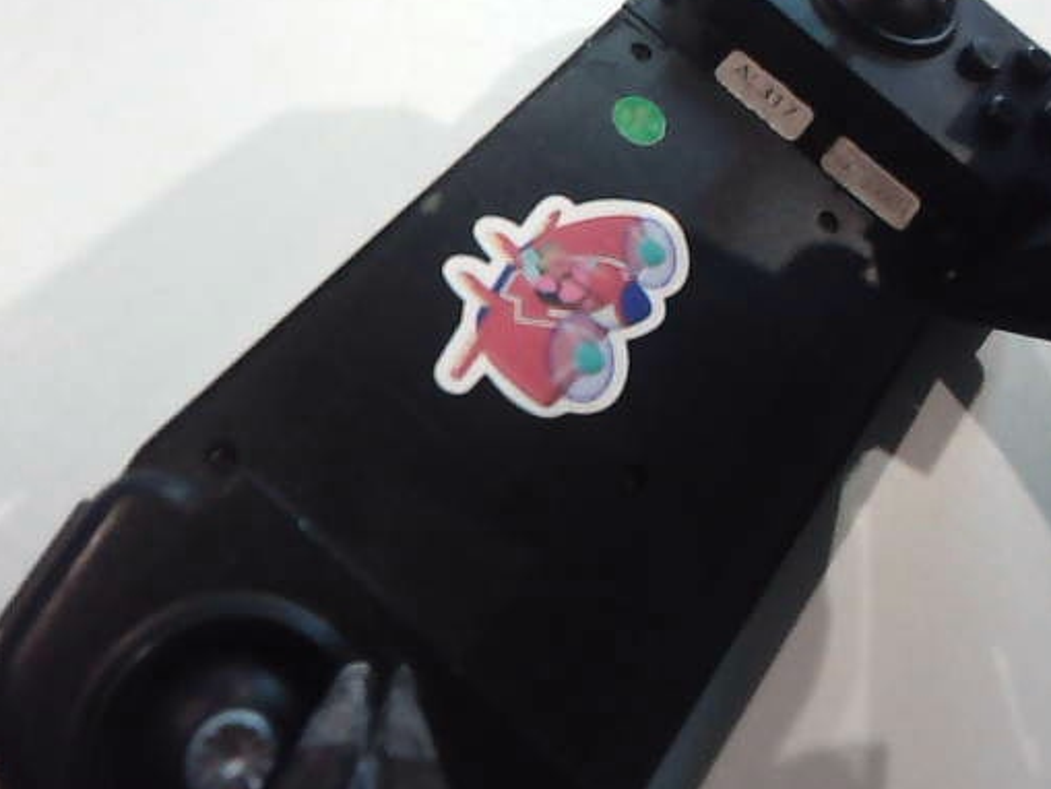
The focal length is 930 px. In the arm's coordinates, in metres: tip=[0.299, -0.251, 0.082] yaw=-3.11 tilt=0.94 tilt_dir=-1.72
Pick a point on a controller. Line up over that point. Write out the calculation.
Controller: pixel (442, 569)
Going straight down, the gripper lands at: (313, 719)
Offset right in the picture ~ 0.012 m
Offset up in the picture ~ 0.018 m
Picture right, in the arm's axes = (cos(yaw), sin(yaw)) = (cos(-3.11), sin(-3.11)) = (-1.000, -0.032)
Picture up, in the arm's axes = (-sin(yaw), cos(yaw)) = (0.032, -1.000)
Move = offset right * picture right + offset up * picture up = 0.012 * (-1.000, -0.032) + 0.018 * (0.032, -1.000) = (-0.011, -0.018) m
New position = tip + move = (0.299, -0.251) + (-0.011, -0.018) = (0.288, -0.269) m
Length of the move = sqrt((-0.011)**2 + (-0.018)**2) = 0.021 m
Lined up before the move (within 0.02 m)? 0.021 >= 0.02, so no
